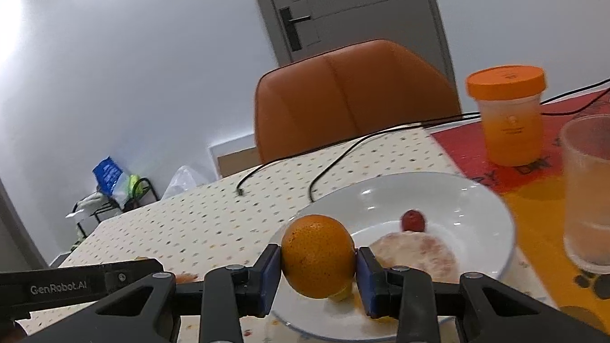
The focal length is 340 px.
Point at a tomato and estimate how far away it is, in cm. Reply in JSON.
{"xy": [414, 220], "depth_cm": 29.7}
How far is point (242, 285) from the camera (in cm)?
9.8
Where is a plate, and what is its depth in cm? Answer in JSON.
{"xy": [469, 199], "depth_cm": 28.3}
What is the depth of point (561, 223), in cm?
25.4
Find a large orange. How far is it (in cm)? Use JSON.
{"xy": [318, 256], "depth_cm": 13.0}
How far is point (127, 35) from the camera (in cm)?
162.0
